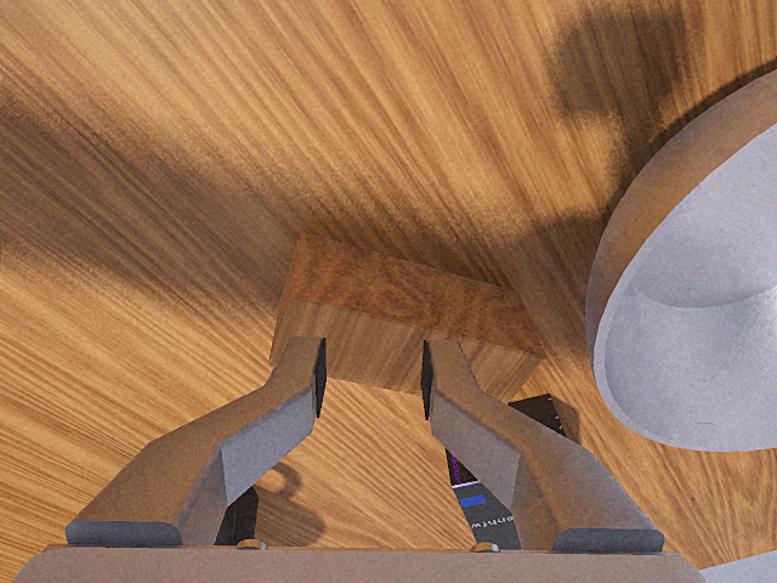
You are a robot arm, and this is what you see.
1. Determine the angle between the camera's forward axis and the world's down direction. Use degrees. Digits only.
39
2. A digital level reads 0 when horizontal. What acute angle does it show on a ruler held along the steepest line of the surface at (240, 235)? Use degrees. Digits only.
0
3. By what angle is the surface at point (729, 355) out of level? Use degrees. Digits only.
57
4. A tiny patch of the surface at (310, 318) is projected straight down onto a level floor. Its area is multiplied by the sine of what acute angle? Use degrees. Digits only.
90
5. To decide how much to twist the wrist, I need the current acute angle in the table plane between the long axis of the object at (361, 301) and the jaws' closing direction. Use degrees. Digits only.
19
